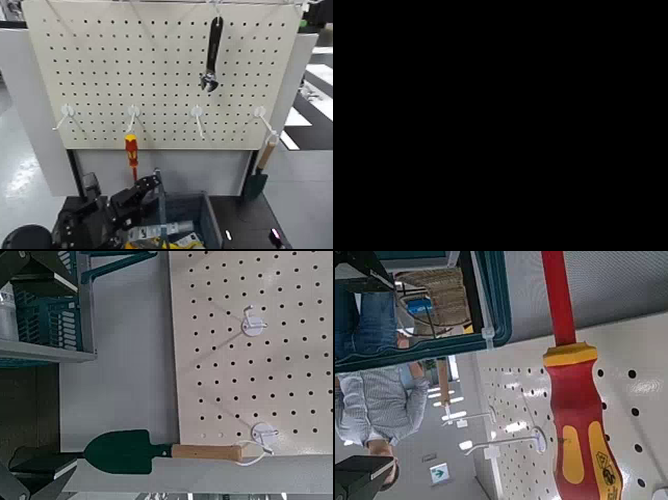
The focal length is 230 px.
line length the crate at (x=43, y=313) to the spot at pixel (x=329, y=348): 46 cm
proximity winner the spot at pixel (x=329, y=348) vs the spot at pixel (x=146, y=407): The spot at pixel (x=329, y=348)
farther of the spot at pixel (x=101, y=489) and the spot at pixel (x=212, y=327): The spot at pixel (x=101, y=489)
the crate at (x=43, y=313) distance from viewpoint: 38 cm
the spot at pixel (x=314, y=291) camera range: 34 cm
camera-to-spot at pixel (x=189, y=270) distance: 40 cm
the spot at pixel (x=317, y=298) depth value: 34 cm
the spot at pixel (x=317, y=298) / the spot at pixel (x=146, y=407) distance: 35 cm
